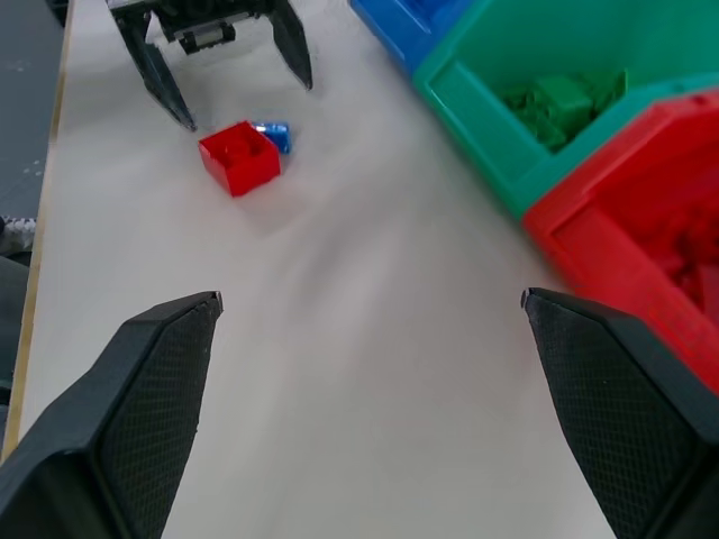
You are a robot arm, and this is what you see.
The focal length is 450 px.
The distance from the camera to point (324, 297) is 20.9 cm.
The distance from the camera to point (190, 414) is 8.2 cm.
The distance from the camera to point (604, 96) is 25.3 cm.
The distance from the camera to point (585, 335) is 7.9 cm.
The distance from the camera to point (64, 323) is 19.9 cm.
